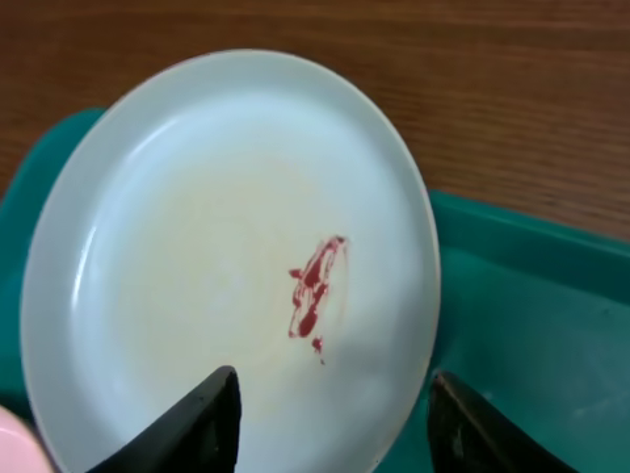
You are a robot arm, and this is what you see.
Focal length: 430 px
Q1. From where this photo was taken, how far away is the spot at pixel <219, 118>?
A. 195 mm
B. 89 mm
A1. A

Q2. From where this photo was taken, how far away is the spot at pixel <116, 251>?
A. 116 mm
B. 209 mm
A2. B

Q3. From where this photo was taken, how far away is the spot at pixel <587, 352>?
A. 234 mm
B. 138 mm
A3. B

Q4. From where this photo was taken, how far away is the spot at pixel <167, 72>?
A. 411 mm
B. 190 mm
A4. B

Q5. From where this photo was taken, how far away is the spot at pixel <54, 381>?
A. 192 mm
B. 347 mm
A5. A

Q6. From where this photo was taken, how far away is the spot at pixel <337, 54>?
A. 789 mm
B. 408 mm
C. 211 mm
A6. C

